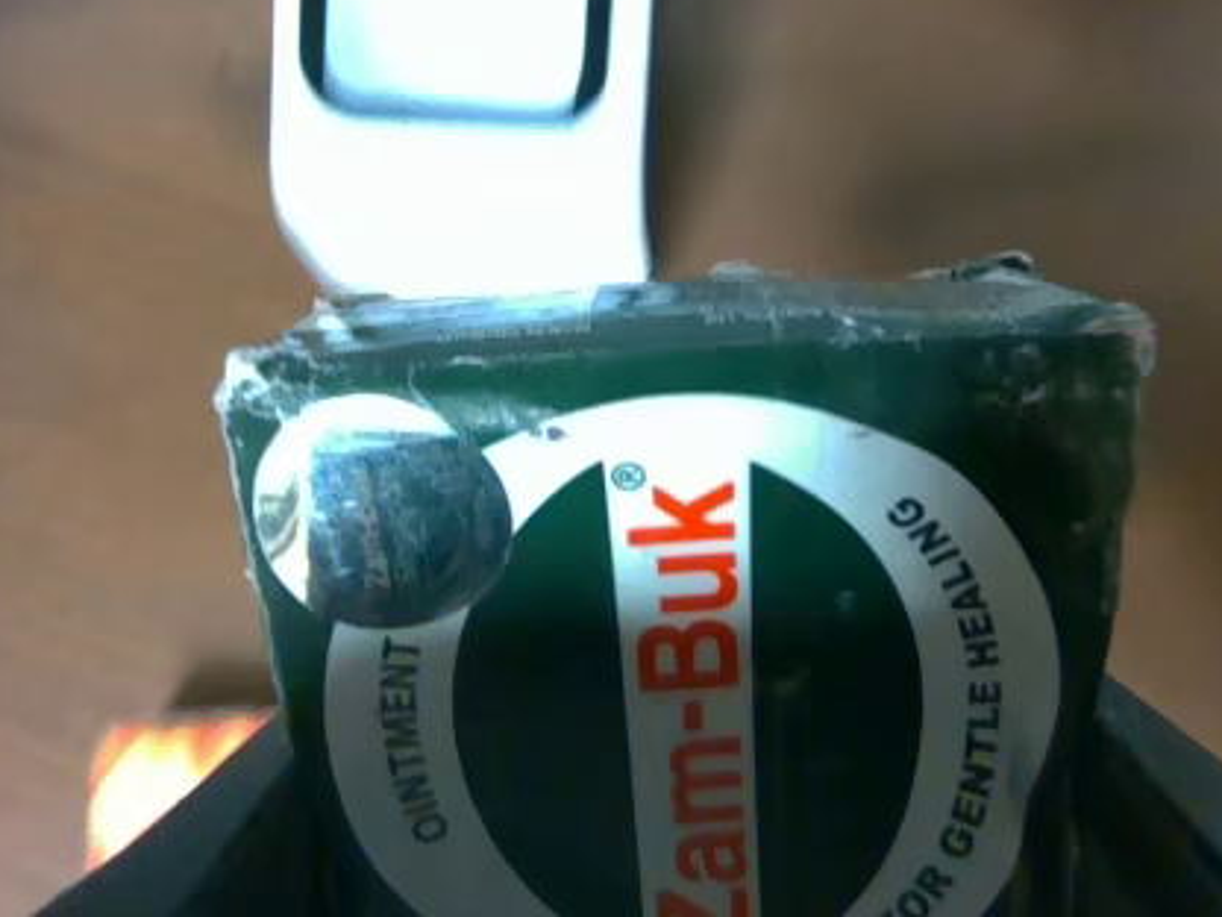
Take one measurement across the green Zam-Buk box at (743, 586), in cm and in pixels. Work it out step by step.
Actual size ≈ 6.2 cm
Opposite edges: (257, 586), (1114, 586)
Size in the image = 1114 − 257 = 857 px
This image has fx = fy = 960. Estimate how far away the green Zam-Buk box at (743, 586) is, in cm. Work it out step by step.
Depth = focal length × actual size / size in the image = 960 × 6.2 / 857 = 6.9 cm
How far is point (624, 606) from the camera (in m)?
0.068
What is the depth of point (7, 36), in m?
0.294
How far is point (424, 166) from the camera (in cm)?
20.6
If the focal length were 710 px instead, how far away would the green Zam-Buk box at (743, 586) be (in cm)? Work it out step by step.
Depth = focal length × actual size / size in the image = 710 × 6.2 / 857 = 5.1 cm
